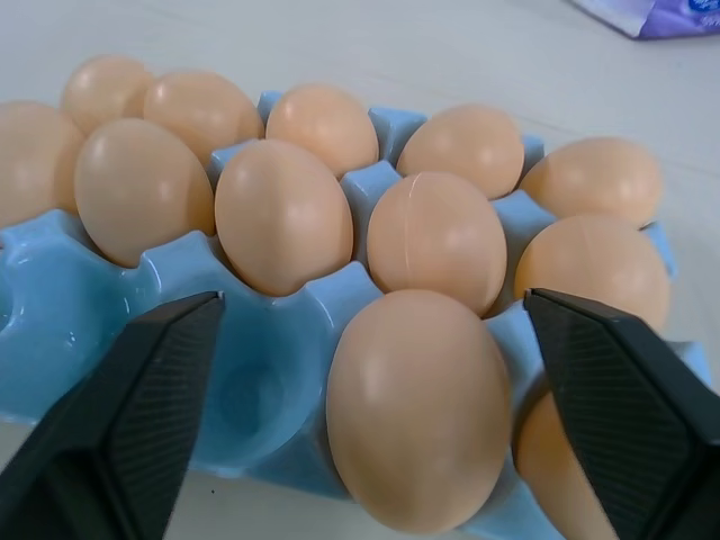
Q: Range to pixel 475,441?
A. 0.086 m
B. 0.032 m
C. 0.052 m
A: A
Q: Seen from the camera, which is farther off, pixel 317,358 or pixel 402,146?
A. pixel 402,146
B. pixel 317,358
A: A
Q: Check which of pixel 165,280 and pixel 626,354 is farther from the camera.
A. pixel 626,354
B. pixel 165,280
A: B
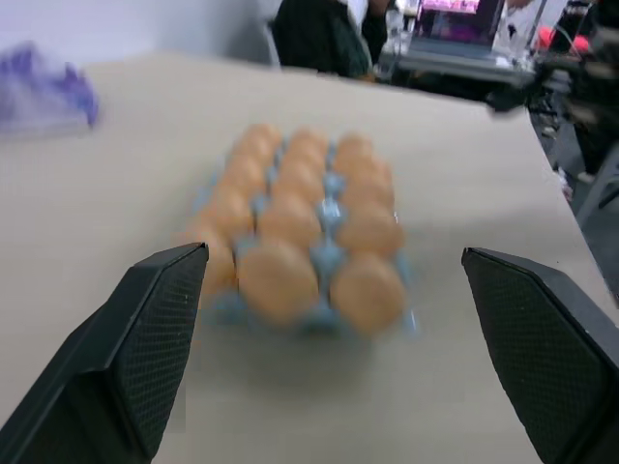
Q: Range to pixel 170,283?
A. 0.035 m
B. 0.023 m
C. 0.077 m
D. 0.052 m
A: C
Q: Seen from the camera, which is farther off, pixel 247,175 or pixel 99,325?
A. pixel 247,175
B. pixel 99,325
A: A
